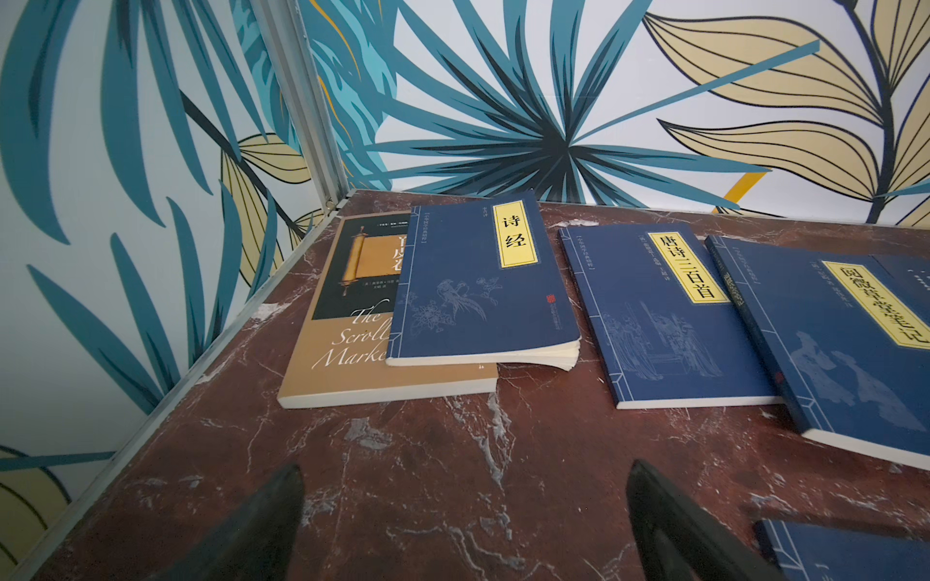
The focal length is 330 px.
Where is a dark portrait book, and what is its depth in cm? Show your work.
Location: (482, 297)
Endpoints: (400, 278), (563, 282)
Apparent size = sqrt((563 - 400)^2 + (282 - 278)^2) = 163 px
Actual size: about 13.1 cm
Depth = focal length * actual size / apparent size = 330 * 13.1 / 163 = 26.5 cm
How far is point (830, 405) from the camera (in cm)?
18.6
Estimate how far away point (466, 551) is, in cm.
16.5
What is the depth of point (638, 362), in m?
0.227
